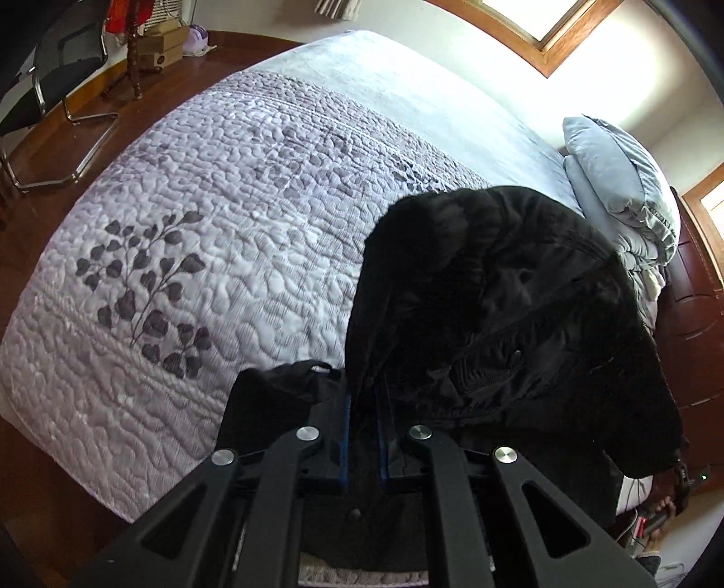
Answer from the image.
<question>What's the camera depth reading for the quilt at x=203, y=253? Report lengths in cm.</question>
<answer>25.5cm</answer>
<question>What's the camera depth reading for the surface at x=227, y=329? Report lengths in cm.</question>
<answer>23.8cm</answer>
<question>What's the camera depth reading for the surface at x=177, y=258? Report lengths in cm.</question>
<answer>24.0cm</answer>
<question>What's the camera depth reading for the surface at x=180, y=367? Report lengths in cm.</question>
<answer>21.2cm</answer>
